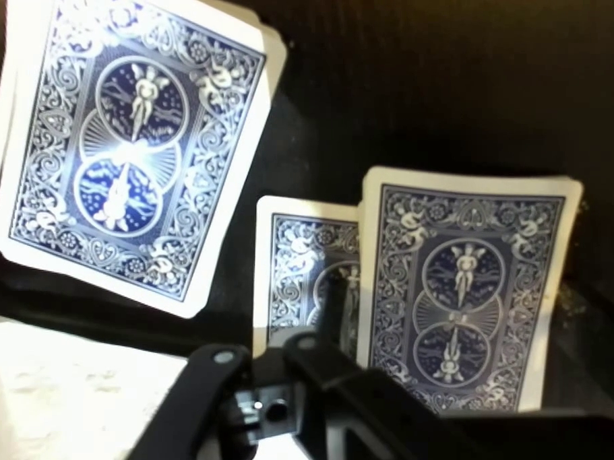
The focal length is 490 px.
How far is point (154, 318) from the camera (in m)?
0.167
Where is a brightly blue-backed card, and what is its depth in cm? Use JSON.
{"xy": [139, 123], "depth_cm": 13.7}
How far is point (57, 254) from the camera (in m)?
0.151
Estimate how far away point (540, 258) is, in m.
0.151
